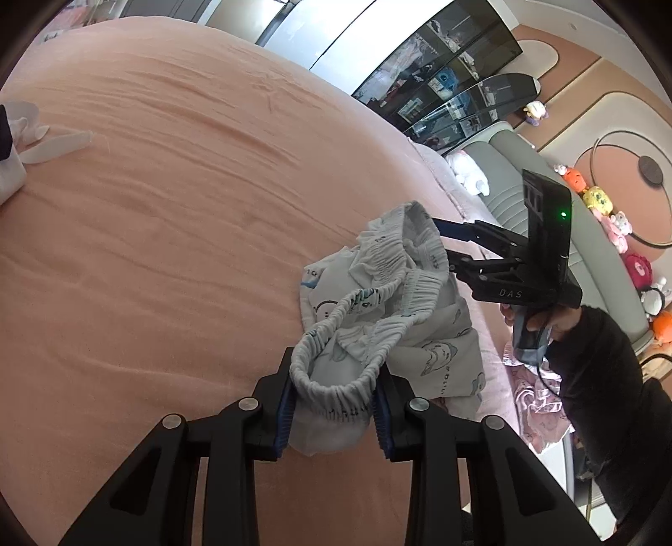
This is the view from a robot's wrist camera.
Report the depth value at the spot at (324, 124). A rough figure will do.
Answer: 47 centimeters
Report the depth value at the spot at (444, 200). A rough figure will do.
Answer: 81 centimeters
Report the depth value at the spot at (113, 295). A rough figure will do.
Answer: 11 centimeters
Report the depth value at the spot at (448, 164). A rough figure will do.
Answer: 115 centimeters
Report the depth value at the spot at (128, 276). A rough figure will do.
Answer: 12 centimeters
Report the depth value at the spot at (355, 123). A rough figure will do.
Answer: 65 centimeters
